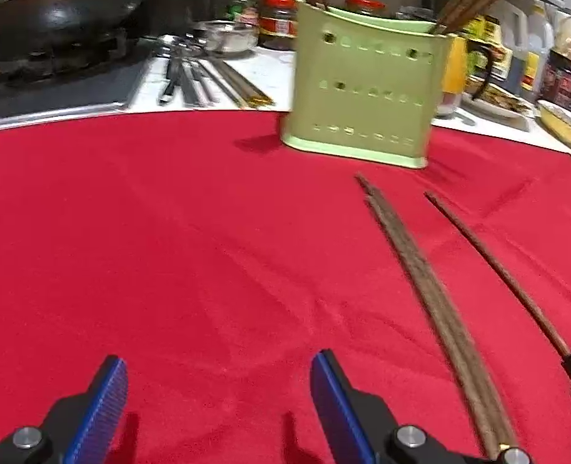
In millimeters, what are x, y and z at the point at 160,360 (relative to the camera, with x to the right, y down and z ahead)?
(-57, 60, 166)

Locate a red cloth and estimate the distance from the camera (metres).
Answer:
(92,254), 0.213 metres

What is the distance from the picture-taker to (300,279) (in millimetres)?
220

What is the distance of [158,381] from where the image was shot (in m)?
0.157

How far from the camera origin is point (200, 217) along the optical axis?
0.253 metres

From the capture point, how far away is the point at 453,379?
17.9cm

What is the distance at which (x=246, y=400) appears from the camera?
15.8 centimetres

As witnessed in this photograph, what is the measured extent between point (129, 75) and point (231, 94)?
0.519 feet

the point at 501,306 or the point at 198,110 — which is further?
the point at 198,110

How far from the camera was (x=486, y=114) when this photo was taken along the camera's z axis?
569 mm

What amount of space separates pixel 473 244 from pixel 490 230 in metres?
0.037

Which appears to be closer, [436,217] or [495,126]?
[436,217]

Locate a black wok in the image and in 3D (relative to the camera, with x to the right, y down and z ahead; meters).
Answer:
[69, 4], at (-0.255, -0.301, 0.371)

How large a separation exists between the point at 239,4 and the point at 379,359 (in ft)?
2.275

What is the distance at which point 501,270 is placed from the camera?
250 mm

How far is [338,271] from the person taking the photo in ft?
0.754

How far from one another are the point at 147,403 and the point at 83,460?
0.303 feet

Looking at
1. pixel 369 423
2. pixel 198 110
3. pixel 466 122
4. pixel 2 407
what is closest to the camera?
pixel 369 423

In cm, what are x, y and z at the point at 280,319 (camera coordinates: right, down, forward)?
(-0.2, 4.5, 19.6)
